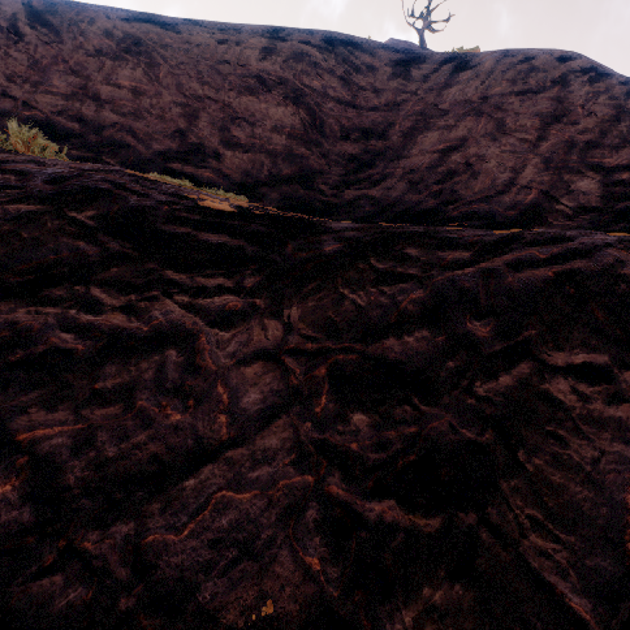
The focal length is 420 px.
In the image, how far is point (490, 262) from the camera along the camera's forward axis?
11.4ft

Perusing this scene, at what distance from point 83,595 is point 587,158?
761 cm

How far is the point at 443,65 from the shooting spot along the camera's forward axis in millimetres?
9660

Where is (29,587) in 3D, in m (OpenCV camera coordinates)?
(-1.15, 1.10, 1.91)

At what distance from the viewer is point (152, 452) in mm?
2374

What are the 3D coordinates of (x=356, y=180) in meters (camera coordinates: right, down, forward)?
(0.82, -2.67, 7.96)

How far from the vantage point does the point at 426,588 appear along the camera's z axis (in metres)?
1.92

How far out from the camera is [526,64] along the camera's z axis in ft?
26.1

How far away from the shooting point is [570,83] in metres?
7.28

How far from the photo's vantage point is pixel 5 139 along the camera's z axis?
647cm

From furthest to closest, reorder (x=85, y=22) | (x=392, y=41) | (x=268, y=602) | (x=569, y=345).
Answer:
(x=392, y=41)
(x=85, y=22)
(x=569, y=345)
(x=268, y=602)

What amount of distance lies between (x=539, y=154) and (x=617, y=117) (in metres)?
1.69

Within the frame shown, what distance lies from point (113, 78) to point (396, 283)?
25.7ft

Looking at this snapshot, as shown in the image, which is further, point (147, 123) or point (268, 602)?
point (147, 123)

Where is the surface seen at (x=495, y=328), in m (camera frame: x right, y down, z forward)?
(1.32, 0.10, 2.96)

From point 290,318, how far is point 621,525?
230 cm

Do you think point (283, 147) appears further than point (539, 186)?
Yes

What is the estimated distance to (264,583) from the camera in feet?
6.30

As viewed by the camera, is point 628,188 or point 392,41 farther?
point 392,41

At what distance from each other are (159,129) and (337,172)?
11.2 ft

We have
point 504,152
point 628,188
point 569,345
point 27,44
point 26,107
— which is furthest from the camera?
point 27,44

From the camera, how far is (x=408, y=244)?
4062mm

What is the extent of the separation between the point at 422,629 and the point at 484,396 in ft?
4.24
